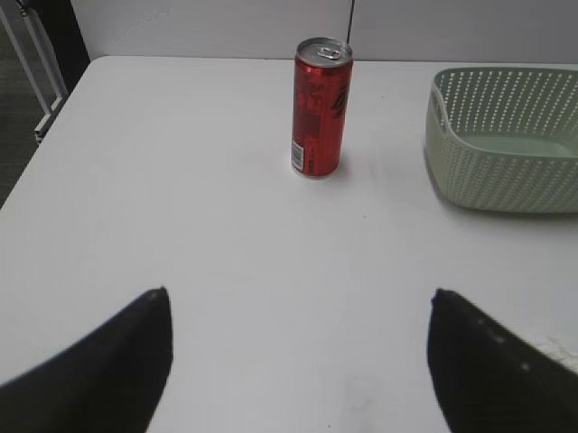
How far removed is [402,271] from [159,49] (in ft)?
1.731

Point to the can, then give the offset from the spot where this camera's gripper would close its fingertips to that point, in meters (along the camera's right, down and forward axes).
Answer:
(321, 107), offset (0.027, -0.129, 0.322)

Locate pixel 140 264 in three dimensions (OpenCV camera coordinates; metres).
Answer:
(-0.146, 0.059, 0.429)

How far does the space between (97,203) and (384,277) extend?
315 millimetres

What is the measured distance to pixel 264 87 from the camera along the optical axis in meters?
0.647

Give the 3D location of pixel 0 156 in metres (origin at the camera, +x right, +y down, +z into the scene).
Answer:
(-0.998, -0.163, 1.533)

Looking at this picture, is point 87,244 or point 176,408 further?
point 87,244

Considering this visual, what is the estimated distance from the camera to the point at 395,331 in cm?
38.0

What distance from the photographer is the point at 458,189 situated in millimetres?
453

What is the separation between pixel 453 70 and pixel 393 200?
0.165 metres

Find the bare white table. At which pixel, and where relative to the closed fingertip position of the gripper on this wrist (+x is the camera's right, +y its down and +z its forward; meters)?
(209,234), offset (-0.087, -0.001, 0.334)

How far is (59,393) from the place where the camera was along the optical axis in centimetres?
7.1

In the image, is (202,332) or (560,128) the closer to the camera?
(202,332)

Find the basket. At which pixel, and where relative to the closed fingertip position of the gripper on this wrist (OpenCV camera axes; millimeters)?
[506, 139], offset (264, -113, 434)

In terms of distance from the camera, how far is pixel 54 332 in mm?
380

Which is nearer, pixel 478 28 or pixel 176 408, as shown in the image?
pixel 176 408

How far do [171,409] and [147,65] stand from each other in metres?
0.529

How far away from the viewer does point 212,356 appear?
0.365m

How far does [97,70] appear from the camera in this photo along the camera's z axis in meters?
0.681

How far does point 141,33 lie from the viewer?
69.1 cm
